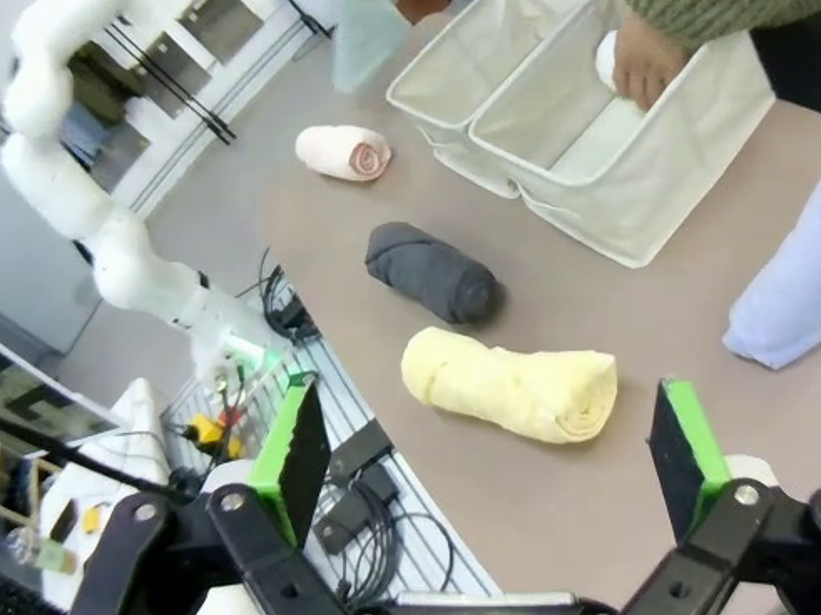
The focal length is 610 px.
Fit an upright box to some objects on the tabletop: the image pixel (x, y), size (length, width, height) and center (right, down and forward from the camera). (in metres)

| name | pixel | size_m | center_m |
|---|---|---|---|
| yellow rolled towel | [564, 396] | [0.213, 0.082, 0.083] | [0.096, 0.083, 0.583] |

